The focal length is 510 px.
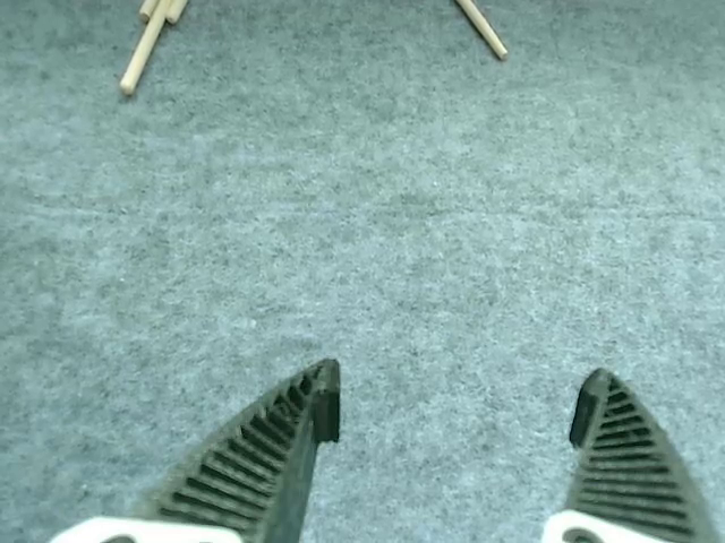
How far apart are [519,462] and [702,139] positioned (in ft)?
0.600

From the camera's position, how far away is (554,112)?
245 millimetres

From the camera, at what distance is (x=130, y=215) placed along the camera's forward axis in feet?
0.665

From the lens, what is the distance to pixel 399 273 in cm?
20.2

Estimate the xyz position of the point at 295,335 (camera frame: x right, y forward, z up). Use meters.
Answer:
(-0.023, 0.187, -0.025)

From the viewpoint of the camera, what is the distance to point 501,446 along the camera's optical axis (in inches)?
6.99

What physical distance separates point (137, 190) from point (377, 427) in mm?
133

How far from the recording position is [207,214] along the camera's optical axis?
20.6 centimetres

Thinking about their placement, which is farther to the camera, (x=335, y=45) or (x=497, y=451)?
(x=335, y=45)

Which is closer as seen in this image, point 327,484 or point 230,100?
point 327,484

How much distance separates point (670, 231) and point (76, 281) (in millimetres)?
240

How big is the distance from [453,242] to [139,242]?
0.124m

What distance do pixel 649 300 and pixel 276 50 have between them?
0.658 ft

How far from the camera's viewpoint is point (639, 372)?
195mm

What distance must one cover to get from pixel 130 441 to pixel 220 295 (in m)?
0.057

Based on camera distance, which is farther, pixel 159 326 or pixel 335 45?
pixel 335 45

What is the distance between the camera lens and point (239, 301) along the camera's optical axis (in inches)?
7.53

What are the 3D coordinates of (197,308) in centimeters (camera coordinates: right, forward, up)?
(-5.9, 18.9, -1.5)

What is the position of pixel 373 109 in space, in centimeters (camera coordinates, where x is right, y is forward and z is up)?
(0.7, 23.8, 7.3)

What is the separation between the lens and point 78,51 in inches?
9.32

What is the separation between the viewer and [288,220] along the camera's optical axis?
0.208 meters
